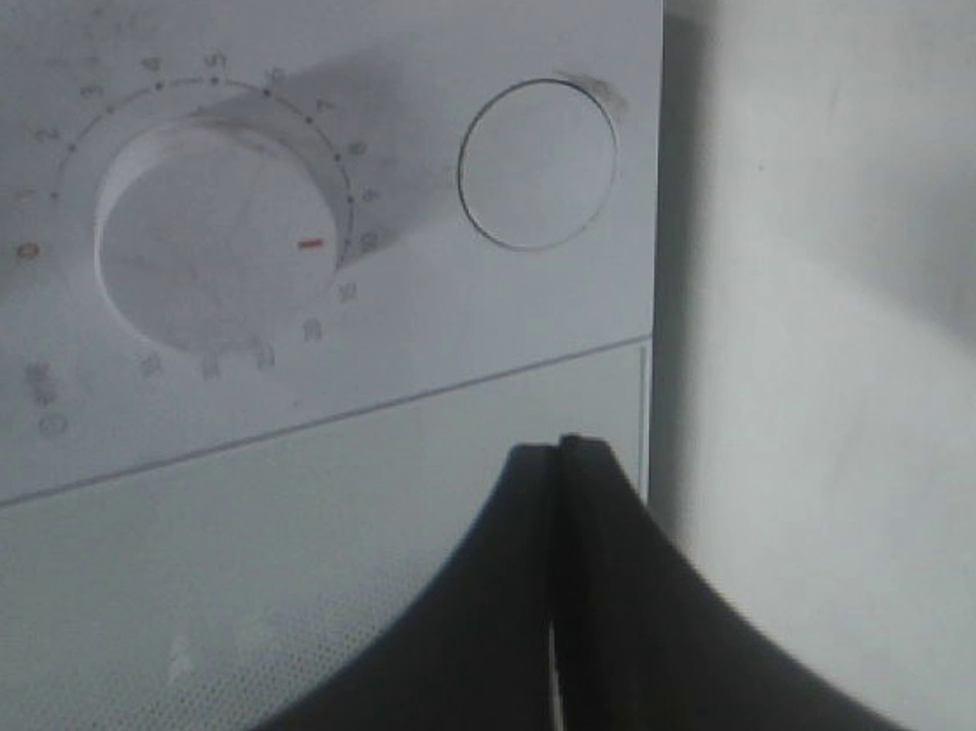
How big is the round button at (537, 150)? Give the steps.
Actual size ≈ 3.5 cm
Endpoints: (537, 79), (537, 250)
Size in the image = 250 − 79 = 171 px
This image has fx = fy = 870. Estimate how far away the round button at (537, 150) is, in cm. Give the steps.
Depth = focal length × actual size / size in the image = 870 × 3.5 / 171 = 17.8 cm
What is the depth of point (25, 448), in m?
0.15
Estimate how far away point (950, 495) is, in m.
0.15
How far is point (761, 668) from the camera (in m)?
0.07
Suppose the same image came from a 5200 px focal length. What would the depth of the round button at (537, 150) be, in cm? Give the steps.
Depth = focal length × actual size / size in the image = 5200 × 3.5 / 171 = 106.4 cm
